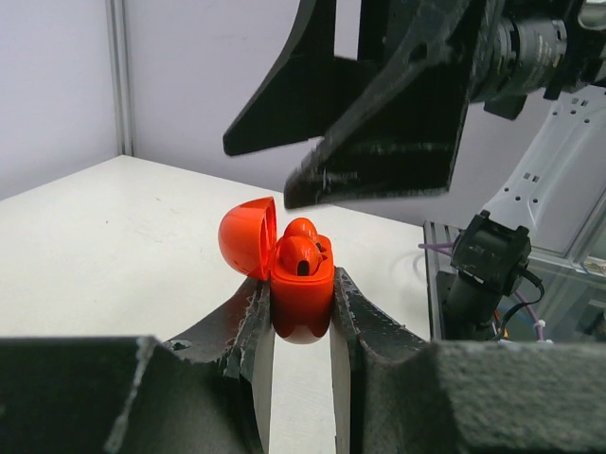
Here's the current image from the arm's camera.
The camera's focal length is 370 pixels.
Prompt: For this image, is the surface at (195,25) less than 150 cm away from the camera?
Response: Yes

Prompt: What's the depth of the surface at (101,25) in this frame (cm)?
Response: 73.7

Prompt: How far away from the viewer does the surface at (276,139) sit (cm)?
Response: 23.0

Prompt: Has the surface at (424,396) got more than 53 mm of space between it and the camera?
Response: No

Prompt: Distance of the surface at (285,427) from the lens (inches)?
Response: 13.3

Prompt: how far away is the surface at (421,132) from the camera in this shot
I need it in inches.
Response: 6.6

